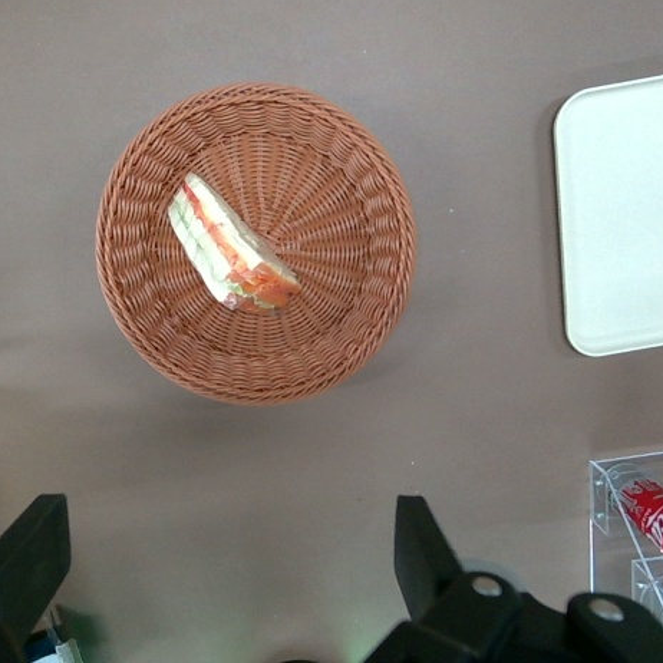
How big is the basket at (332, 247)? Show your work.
Actual span ≈ 29.0 cm
Edges: (255, 83), (255, 403)
Apparent span = 403 - 83 = 320 px
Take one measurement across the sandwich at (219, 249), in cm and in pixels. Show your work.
Actual span ≈ 14.1 cm
Edges: (172, 199), (274, 308)
Apparent span = √((274 - 172)² + (308 - 199)²) = 149 px
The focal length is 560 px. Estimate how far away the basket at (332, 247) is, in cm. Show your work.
Distance from the camera = focal length · actual span / apparent span = 560 · 29.0 / 320 = 50.8 cm
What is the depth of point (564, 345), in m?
0.585
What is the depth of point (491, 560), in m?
0.642
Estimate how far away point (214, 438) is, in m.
0.611
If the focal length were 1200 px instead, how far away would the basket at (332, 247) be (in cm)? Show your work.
Distance from the camera = focal length · actual span / apparent span = 1200 · 29.0 / 320 = 108.8 cm
